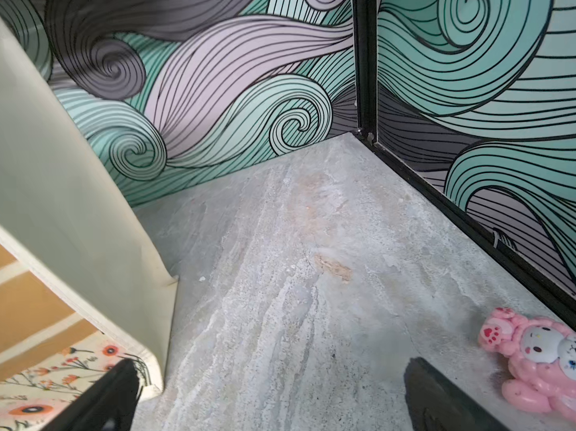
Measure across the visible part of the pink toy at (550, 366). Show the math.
Actual size ≈ 6.0 cm
Opposite edges: (538, 412), (562, 323)
Size in pixels = √((562 - 538)² + (412 - 323)²) = 92 px
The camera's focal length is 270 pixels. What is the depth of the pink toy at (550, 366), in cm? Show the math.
Depth = focal length · actual size / size in pixels = 270 · 6.0 / 92 = 17.6 cm
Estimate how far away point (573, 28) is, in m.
0.211
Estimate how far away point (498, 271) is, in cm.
27.0
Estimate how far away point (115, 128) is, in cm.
52.2
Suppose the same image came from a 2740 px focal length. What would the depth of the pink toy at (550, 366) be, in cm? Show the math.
Depth = focal length · actual size / size in pixels = 2740 · 6.0 / 92 = 178.7 cm
